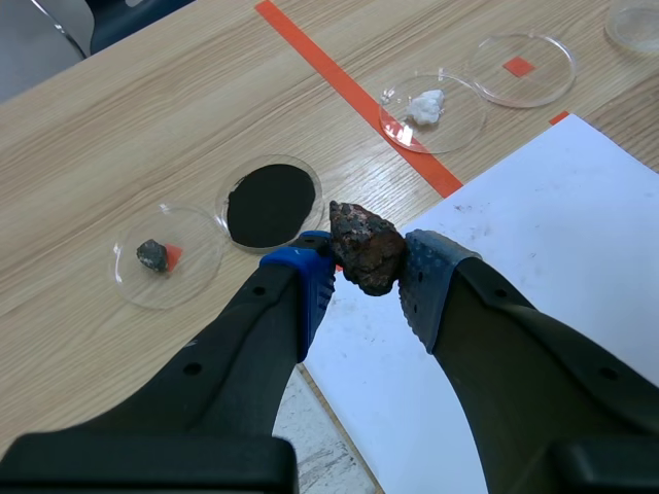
will need to grip the rough dark brown mineral at x=367, y=242, how wide is it
=> It's about 2.8 cm across.
will need to grip the dark rock at x=151, y=254, how wide is it
=> It's about 2.5 cm across.
Now determine: the dark rock at x=151, y=254 or the rough dark brown mineral at x=367, y=242, which is farther from the camera?
=> The dark rock is farther.
